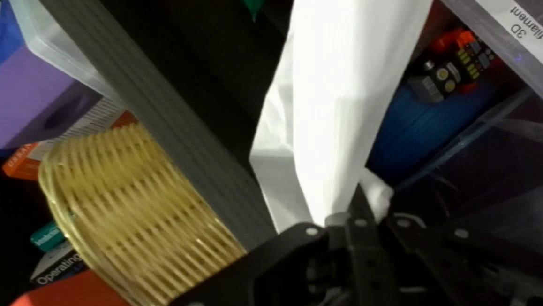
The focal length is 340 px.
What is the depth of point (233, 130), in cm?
24.2
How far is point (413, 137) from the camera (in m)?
0.325
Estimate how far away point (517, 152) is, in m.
0.252
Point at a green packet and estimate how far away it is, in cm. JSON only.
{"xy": [47, 238], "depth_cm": 36.9}
